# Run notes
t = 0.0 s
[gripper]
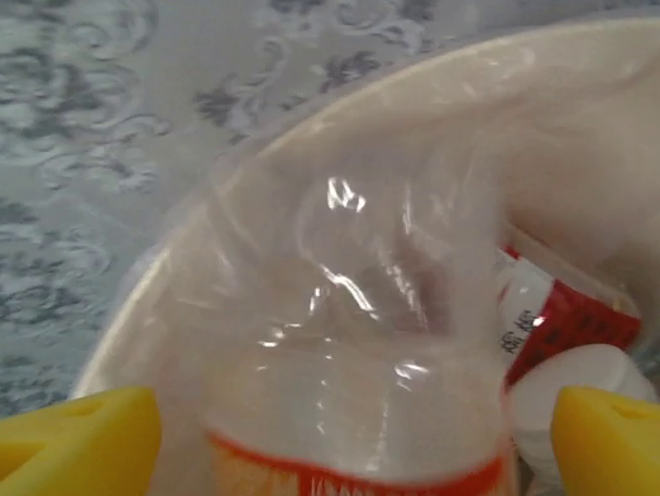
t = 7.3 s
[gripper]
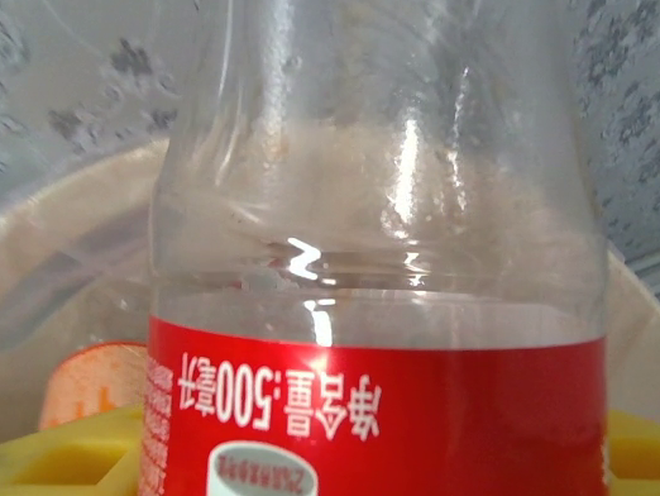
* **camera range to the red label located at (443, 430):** 4.6 centimetres.
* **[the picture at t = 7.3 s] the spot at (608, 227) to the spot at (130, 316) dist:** 41.0 centimetres.
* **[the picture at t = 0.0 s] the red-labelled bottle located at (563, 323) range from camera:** 15.5 centimetres.
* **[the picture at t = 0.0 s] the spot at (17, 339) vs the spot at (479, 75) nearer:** The spot at (479, 75).
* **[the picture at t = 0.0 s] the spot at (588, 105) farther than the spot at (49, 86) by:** 4.0 centimetres.
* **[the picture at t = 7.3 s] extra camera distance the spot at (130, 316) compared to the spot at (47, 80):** 8.2 centimetres.
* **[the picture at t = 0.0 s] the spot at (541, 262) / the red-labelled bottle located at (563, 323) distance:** 2.0 centimetres.
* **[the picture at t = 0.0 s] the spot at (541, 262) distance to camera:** 15.8 centimetres.
